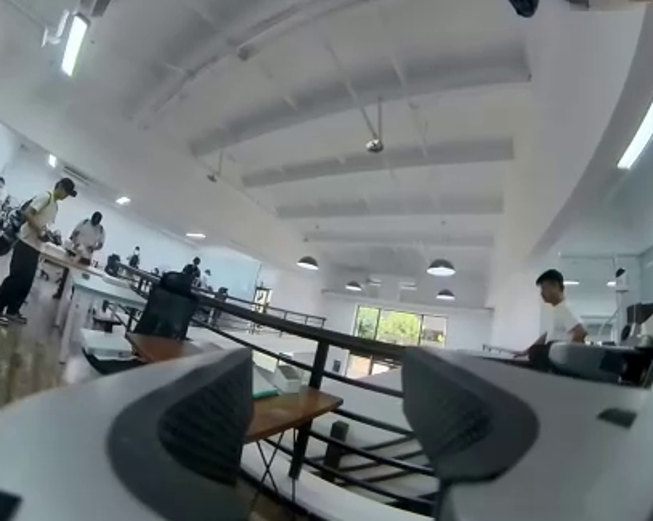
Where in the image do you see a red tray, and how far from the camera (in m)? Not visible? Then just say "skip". skip
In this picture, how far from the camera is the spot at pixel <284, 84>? approx. 2.50 metres
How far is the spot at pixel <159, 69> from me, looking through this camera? approx. 2.19 metres
